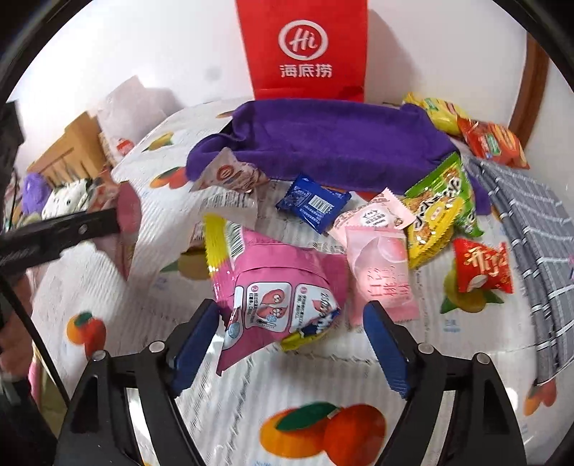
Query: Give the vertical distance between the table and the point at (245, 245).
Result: 6.0 cm
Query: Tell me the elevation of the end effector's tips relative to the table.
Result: 2.9 cm
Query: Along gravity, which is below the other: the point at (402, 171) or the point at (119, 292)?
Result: the point at (119, 292)
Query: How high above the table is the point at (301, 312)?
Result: 4.9 cm
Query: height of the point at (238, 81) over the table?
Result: 4.8 cm
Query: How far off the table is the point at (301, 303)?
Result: 5.2 cm
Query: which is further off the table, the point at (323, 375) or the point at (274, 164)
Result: the point at (274, 164)
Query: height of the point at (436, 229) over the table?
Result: 3.8 cm
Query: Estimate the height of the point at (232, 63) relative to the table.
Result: 10.4 cm
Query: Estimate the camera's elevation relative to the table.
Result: 15.5 cm
